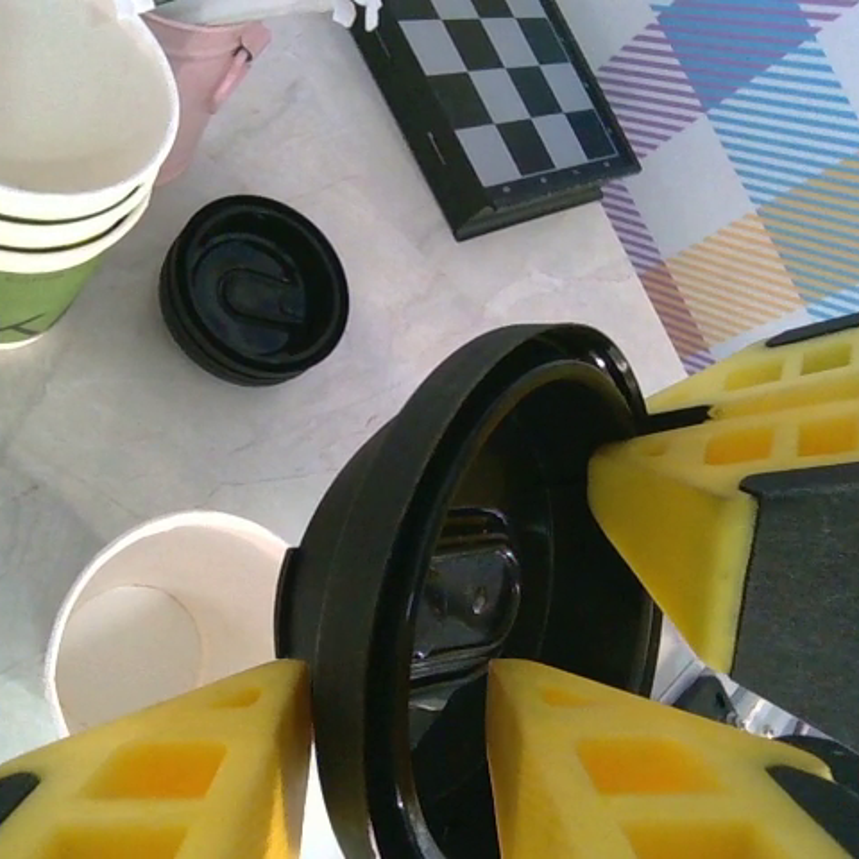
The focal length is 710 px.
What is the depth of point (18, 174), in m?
0.274
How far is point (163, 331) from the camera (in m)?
0.349
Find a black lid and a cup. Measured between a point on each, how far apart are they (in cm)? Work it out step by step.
Black lid: at (253, 285), depth: about 35.1 cm
Cup: at (210, 58), depth: about 28.6 cm
Difference across the image: about 8.0 cm
Depth difference = 35.1 - 28.6 = 6.5 cm
Distance = sqrt(difference across the image^2 + depth difference^2) = sqrt(8.0^2 + 6.5^2) = 10.3 cm
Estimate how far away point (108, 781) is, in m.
0.065
